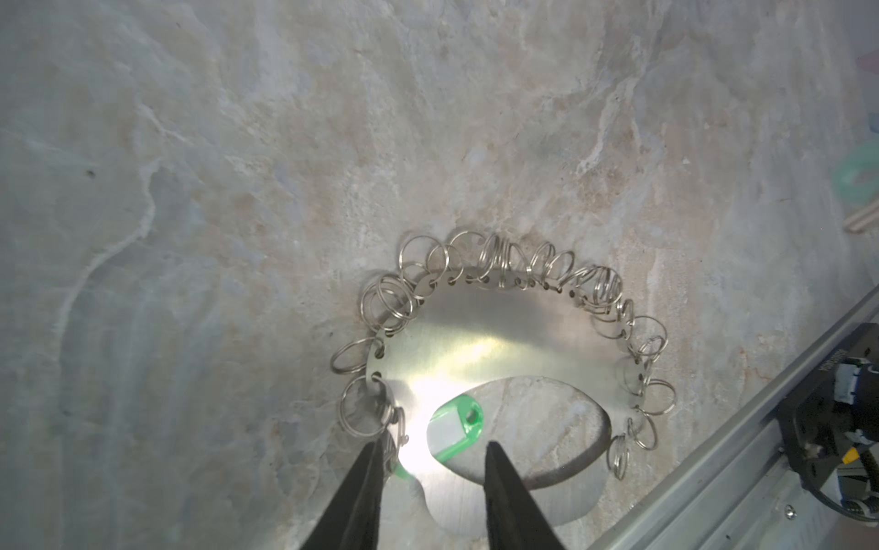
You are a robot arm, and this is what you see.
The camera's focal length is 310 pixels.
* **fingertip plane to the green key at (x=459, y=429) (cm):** 4
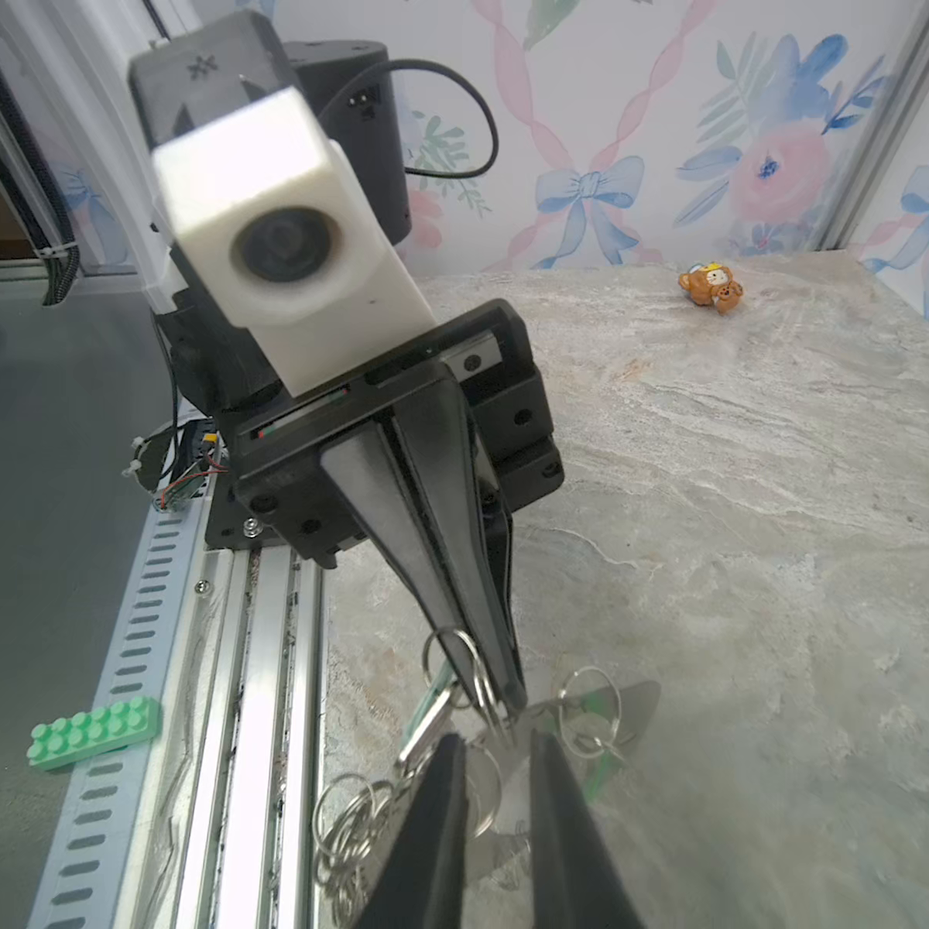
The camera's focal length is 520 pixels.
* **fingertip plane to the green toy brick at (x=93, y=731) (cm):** 14
